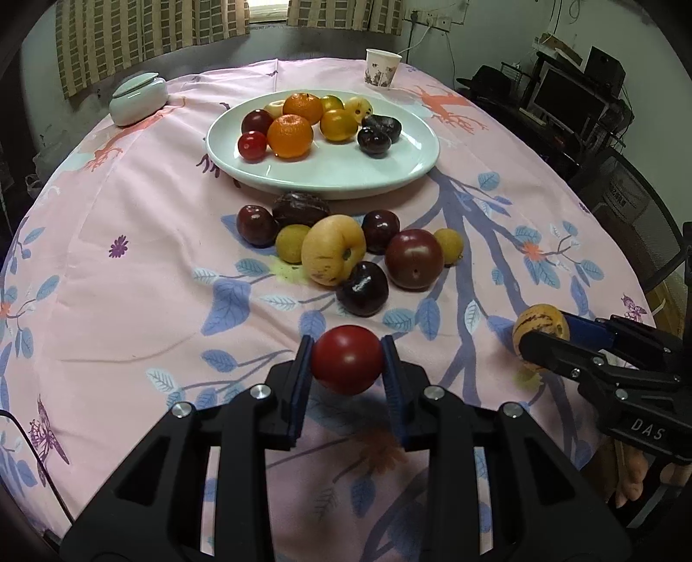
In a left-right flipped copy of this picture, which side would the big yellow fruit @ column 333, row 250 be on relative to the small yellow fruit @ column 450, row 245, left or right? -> right
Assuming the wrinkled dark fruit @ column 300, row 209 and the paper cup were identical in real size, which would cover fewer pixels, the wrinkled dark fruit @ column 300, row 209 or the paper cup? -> the paper cup
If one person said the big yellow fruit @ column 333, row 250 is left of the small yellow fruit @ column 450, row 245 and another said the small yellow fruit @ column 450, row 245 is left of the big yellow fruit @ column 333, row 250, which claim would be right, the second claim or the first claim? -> the first claim
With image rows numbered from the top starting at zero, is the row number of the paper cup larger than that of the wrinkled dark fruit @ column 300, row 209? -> no
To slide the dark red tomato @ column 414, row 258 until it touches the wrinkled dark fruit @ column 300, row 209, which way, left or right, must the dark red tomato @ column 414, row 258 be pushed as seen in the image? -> left
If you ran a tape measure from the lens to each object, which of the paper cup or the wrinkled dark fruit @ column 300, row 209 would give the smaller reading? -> the wrinkled dark fruit
